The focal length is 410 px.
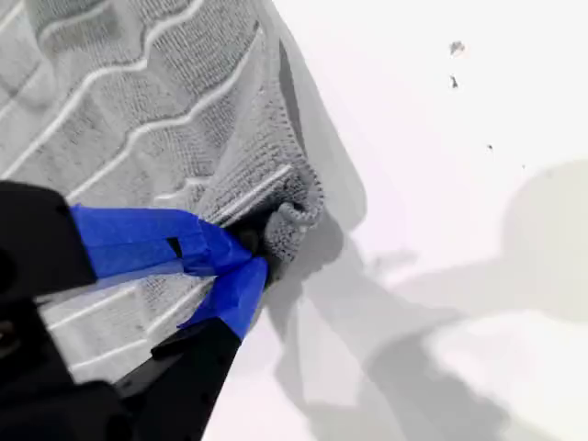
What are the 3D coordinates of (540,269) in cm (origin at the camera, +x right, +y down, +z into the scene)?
(7.6, 1.6, 13.0)

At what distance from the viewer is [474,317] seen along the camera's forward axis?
14.3cm

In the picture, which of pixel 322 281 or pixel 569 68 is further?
pixel 322 281

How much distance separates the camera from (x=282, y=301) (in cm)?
17.4

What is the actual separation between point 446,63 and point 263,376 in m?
0.147

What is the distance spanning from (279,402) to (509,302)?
0.360ft

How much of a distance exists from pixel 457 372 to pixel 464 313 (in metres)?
0.024

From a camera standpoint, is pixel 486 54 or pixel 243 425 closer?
pixel 486 54

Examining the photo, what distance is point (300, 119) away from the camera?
148 millimetres

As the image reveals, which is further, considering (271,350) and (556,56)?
(271,350)

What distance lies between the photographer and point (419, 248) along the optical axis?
5.65 inches

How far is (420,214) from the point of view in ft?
0.460

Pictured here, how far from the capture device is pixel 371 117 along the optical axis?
0.450 ft

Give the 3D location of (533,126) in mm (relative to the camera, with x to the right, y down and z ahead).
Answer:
(68, -27, 120)

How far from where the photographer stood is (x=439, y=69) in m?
0.125

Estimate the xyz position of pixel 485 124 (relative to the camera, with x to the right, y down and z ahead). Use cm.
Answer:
(5.6, -2.8, 12.5)

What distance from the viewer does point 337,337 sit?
0.168 metres

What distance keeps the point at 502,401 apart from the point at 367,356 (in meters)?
0.049

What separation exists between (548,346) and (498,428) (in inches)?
1.45

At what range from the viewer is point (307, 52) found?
0.139m

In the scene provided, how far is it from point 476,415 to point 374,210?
0.084 metres
